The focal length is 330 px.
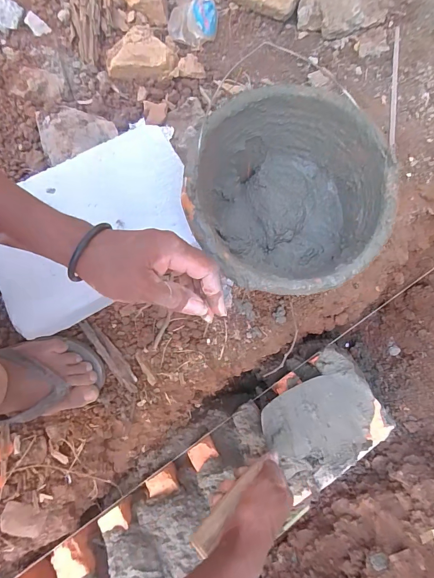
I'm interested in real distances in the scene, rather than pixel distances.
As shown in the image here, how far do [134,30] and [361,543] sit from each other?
94.2 cm

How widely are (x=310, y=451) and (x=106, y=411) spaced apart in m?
0.311

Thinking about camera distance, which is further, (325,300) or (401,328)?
(401,328)

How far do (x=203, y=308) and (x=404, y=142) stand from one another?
48.9 cm

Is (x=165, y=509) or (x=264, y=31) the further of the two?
(x=264, y=31)

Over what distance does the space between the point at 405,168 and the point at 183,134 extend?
1.228ft

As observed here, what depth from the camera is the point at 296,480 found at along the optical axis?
0.491 metres

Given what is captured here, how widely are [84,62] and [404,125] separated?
0.557 meters

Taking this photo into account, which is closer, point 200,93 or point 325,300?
point 325,300

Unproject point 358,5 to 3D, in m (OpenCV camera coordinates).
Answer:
(0.230, -0.462, 0.542)

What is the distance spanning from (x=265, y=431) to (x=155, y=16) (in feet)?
2.423

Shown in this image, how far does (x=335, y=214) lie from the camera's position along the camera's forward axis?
1.515 feet

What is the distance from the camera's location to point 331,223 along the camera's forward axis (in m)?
0.461

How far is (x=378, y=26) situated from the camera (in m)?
0.575

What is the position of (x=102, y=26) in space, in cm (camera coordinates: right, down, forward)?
(-20.4, -46.7, 59.5)

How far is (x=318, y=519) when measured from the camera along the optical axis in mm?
605

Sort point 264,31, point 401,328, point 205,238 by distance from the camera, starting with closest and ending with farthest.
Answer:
point 205,238, point 264,31, point 401,328

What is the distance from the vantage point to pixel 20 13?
0.563m

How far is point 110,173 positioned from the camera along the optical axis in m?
0.482

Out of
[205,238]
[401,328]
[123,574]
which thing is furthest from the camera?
[401,328]

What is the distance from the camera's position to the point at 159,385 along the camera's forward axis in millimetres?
513

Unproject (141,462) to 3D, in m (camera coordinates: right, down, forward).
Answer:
(-0.131, 0.304, 0.579)

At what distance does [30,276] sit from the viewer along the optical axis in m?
0.447
